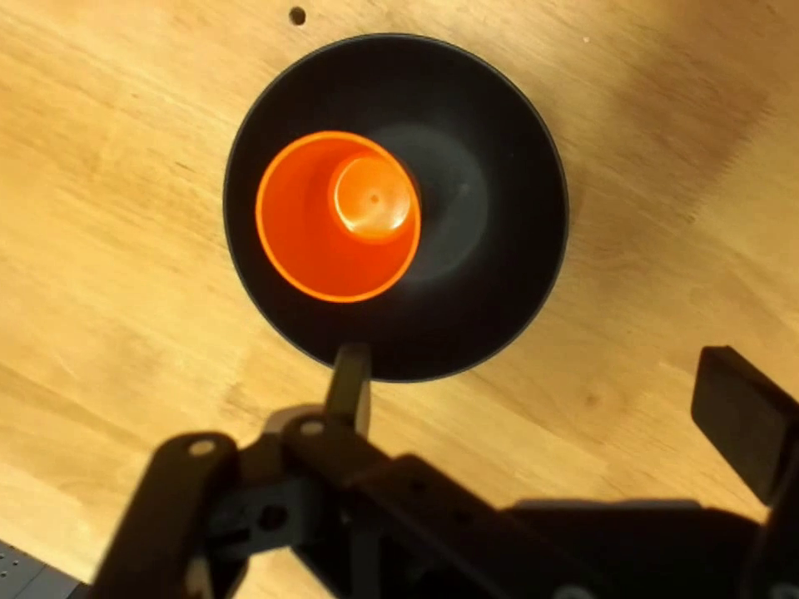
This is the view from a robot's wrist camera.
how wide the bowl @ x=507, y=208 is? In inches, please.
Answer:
6.7 inches
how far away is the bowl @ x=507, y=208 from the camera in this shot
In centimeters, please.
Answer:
34.1 centimeters
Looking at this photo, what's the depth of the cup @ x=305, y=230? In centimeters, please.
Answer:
33.1 centimeters
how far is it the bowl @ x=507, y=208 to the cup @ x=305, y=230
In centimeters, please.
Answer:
11.2 centimeters
